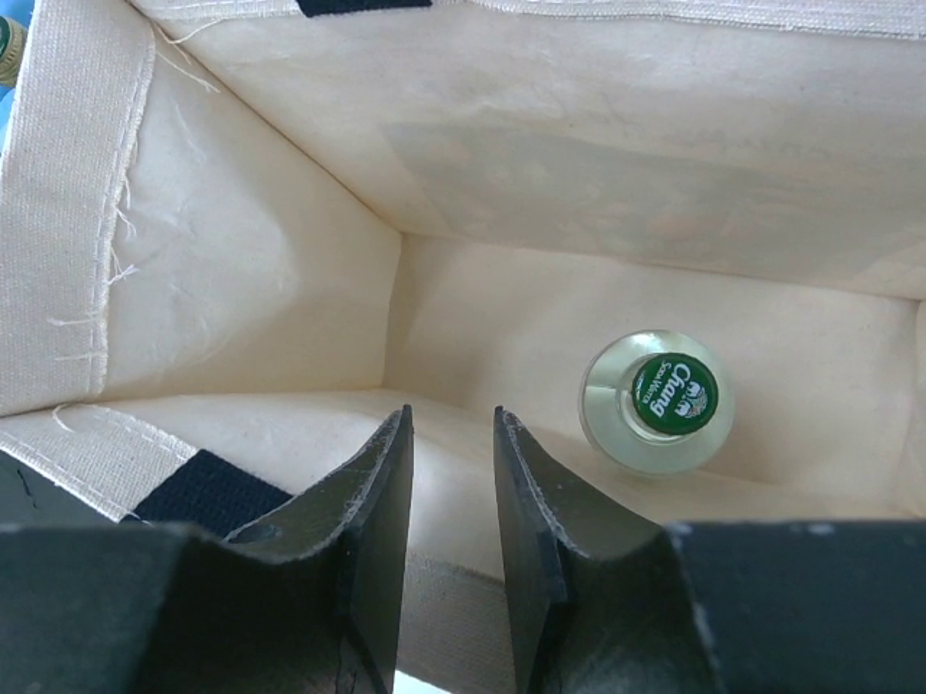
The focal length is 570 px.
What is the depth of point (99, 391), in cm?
17.6
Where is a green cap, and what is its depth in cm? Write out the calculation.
Location: (676, 396)
Edges: (633, 393), (718, 393)
Span in pixels = 718 - 633 = 85 px
Real span ~ 2.7 cm
Distance from the camera = focal length * real span / span in pixels = 570 * 2.7 / 85 = 18.1 cm
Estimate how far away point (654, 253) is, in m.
0.333
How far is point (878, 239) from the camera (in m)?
0.248
